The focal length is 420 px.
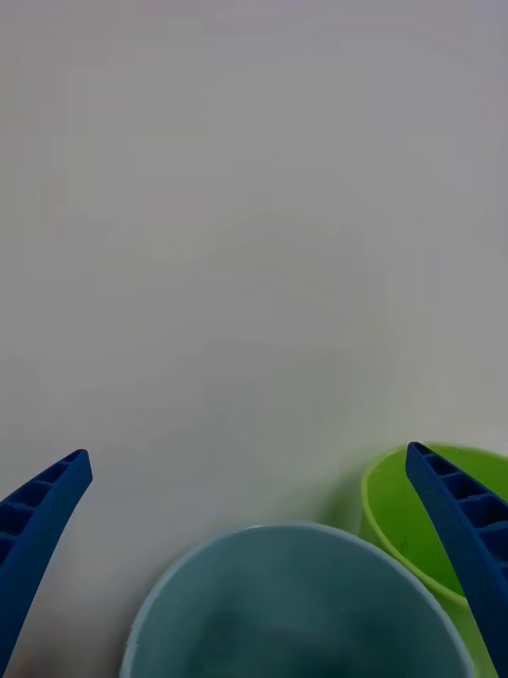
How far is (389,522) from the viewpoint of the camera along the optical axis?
0.37 m

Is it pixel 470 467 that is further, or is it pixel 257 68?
pixel 470 467

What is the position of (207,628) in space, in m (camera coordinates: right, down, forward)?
(-0.028, 0.182, 0.261)

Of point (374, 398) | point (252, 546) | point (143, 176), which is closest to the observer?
point (143, 176)

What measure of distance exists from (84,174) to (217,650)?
299mm

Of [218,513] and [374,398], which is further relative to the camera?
[374,398]

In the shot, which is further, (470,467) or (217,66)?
(470,467)

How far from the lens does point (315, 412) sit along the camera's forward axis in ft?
0.96

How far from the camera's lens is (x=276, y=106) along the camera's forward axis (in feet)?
0.82

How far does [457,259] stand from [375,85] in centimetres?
14.8

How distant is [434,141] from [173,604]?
35.7 cm

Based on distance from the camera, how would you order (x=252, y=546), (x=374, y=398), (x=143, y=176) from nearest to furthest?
(x=143, y=176) < (x=252, y=546) < (x=374, y=398)

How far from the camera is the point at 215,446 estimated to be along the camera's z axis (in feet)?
0.85

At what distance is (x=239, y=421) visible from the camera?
265mm

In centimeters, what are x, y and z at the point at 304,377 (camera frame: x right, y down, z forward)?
(3.5, 2.5, 28.4)

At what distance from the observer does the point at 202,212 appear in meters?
0.24

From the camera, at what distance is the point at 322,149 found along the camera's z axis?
267 mm

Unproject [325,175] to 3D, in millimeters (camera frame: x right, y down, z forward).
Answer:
(48, -108, 270)

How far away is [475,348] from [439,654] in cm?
26.0

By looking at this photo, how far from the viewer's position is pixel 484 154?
33.4cm

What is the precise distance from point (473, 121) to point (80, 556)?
1.339 feet

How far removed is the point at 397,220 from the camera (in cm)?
30.3

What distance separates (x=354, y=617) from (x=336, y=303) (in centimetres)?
20.3
